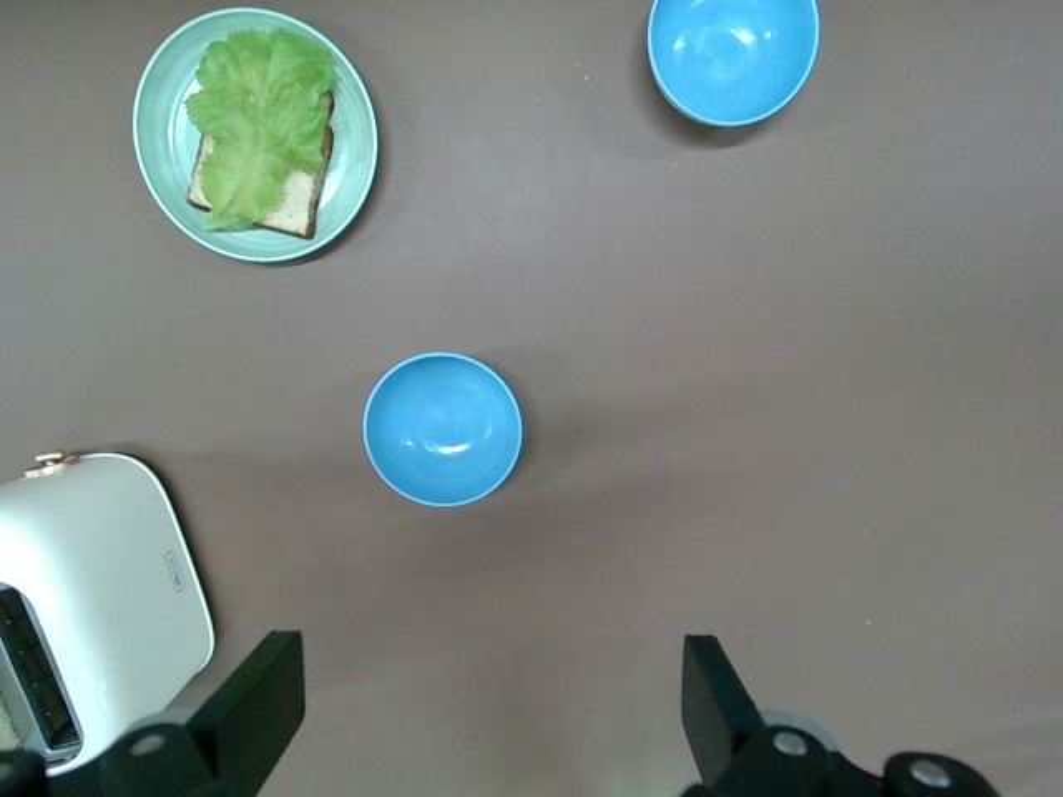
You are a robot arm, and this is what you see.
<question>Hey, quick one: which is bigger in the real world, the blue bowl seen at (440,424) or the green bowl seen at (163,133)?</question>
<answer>the green bowl</answer>
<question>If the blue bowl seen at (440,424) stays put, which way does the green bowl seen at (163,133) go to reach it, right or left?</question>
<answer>right</answer>
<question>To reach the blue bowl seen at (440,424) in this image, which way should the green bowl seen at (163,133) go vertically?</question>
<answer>down</answer>
